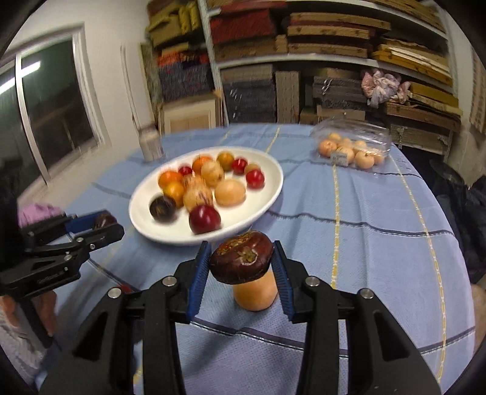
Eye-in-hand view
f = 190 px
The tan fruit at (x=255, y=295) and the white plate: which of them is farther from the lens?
the white plate
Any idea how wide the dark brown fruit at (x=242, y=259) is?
around 40 mm
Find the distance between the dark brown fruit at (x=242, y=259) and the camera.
around 104 mm
